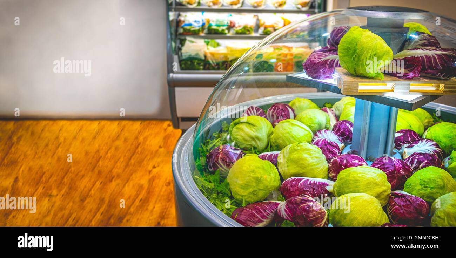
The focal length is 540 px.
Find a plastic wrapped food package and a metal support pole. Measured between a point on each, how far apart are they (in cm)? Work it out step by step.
Plastic wrapped food package: pixel (192, 54), depth ≈ 412.5 cm
Metal support pole: pixel (373, 130), depth ≈ 166.7 cm
Gap across the image ≈ 92.3 cm
Depth gap = 412.5 − 166.7 = 245.8 cm
Distance = √(gap across the image² + depth gap²) = √(92.3² + 245.8²) = 262.6 cm
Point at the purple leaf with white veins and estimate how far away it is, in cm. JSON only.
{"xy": [306, 187], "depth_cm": 150.5}
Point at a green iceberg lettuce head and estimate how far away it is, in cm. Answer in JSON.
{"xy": [357, 211], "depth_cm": 140.4}
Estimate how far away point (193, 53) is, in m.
4.125
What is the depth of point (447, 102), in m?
1.893
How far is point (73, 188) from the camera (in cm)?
322.7
